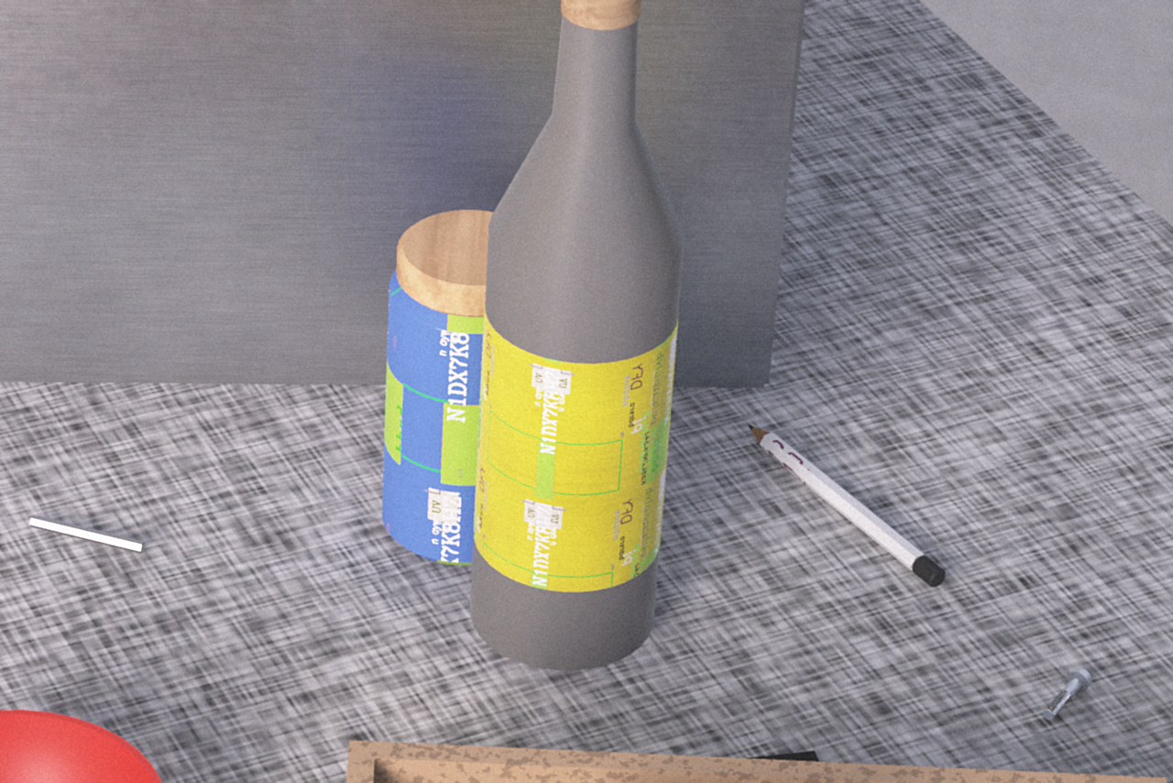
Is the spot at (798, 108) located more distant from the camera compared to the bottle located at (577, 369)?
yes
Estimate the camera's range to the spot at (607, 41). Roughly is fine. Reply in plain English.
5 feet or so.
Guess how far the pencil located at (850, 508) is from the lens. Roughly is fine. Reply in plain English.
6 feet or so.
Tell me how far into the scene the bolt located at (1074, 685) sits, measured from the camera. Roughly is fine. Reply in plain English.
I'd estimate 6 feet.
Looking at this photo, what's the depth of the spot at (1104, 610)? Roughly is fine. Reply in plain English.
The camera is 6 feet from the spot at (1104, 610).
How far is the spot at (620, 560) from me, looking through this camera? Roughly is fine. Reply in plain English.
5 feet from the camera.
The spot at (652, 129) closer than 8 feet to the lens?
yes
